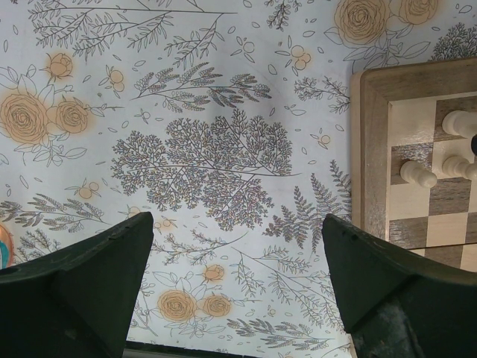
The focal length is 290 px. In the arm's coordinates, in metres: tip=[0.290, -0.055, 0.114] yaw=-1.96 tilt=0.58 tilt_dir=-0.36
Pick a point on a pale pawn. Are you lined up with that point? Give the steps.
Pale pawn: at (413, 171)
Spot straight below the gripper: (239, 170)
Offset right in the picture: about 0.125 m
Offset up in the picture: about 0.010 m
Picture right, in the arm's axes = (cos(yaw), sin(yaw)) = (cos(-1.96), sin(-1.96)) = (-0.379, -0.925)
Picture up, in the arm's axes = (-sin(yaw), cos(yaw)) = (0.925, -0.379)
Move = offset right * picture right + offset up * picture up = 0.125 * (-0.379, -0.925) + 0.010 * (0.925, -0.379) = (-0.038, -0.119) m
New position = tip + move = (0.290, -0.055) + (-0.038, -0.119) = (0.252, -0.174) m
Length of the move = sqrt((-0.038)^2 + (-0.119)^2) = 0.125 m
Lined up (within 0.02 m)? 0.125 >= 0.02, so no
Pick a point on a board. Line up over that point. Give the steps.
Board: at (401, 104)
Spot straight below the gripper: (239, 170)
Offset right in the picture: about 0.115 m
Offset up in the picture: about 0.058 m
Picture right, in the arm's axes = (cos(yaw), sin(yaw)) = (cos(-1.96), sin(-1.96)) = (-0.379, -0.925)
Picture up, in the arm's axes = (-sin(yaw), cos(yaw)) = (0.925, -0.379)
Move = offset right * picture right + offset up * picture up = 0.115 * (-0.379, -0.925) + 0.058 * (0.925, -0.379) = (0.010, -0.128) m
New position = tip + move = (0.290, -0.055) + (0.010, -0.128) = (0.300, -0.183) m
Length of the move = sqrt(0.010^2 + (-0.128)^2) = 0.128 m
Already lined up (within 0.02 m)? 0.128 >= 0.02, so no
